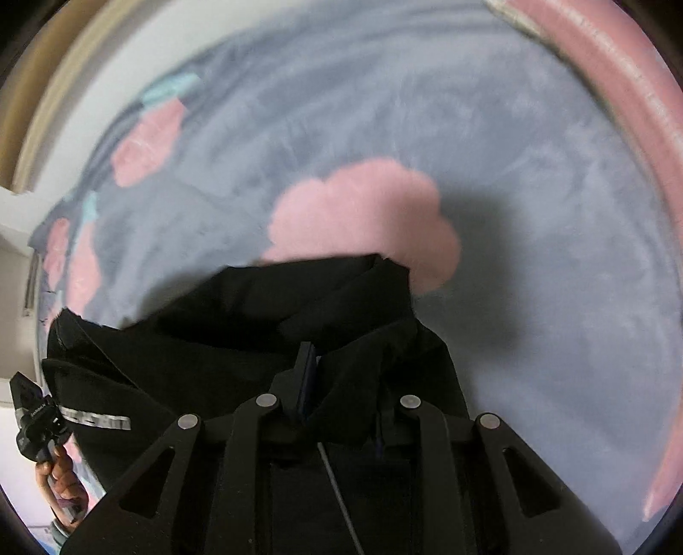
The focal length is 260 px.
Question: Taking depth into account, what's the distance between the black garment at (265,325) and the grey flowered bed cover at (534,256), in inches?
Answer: 8.0

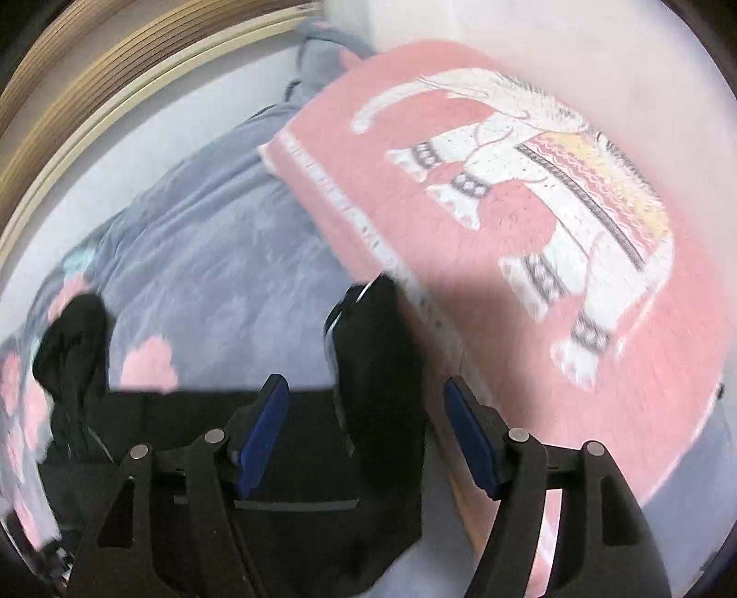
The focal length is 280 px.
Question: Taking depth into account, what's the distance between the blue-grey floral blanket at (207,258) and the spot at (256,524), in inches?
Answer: 14.1

